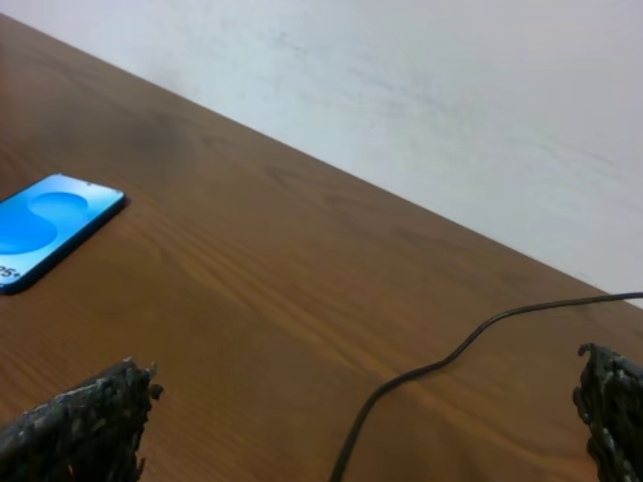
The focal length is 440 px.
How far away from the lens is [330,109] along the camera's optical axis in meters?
0.637

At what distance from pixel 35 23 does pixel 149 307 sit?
79.1 cm

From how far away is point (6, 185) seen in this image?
41.6 cm

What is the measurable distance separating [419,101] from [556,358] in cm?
36.1

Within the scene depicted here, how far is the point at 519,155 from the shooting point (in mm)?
544

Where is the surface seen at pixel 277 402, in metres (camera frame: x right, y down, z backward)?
(-0.028, 0.106, -0.289)

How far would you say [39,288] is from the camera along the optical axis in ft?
1.060

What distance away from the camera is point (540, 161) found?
534 mm

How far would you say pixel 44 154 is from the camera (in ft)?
1.570

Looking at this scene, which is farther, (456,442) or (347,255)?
(347,255)

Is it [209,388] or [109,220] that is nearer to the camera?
[209,388]

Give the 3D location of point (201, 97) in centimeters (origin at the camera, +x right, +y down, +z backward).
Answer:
(-19.6, -23.8, -73.1)

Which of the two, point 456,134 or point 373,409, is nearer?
point 373,409

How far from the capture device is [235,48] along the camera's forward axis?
2.202 ft

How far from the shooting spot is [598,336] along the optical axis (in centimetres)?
44.1

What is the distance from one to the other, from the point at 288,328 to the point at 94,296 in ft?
0.473

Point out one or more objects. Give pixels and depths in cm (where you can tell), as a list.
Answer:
- pale wall (465, 81): 54.0 cm
- cable (511, 313)

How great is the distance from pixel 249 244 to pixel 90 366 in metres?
0.185
